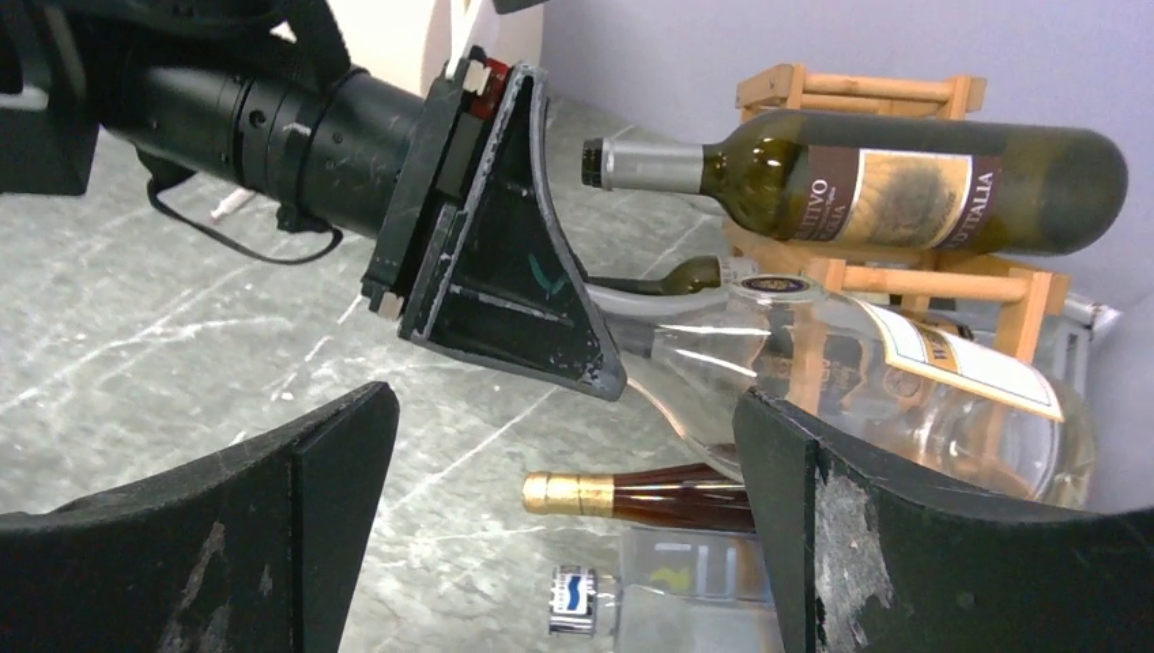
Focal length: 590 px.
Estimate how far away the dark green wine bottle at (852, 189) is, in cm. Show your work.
Actual size ≈ 7.1 cm
Edges: (849, 246), (858, 115)
Apparent size = sqrt((858 - 849)^2 + (246 - 115)^2) = 131 px
Distance from the camera = focal length * actual size / apparent size = 590 * 7.1 / 131 = 32.0 cm
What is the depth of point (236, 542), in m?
0.08
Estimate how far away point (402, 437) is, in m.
0.49
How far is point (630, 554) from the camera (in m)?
0.30
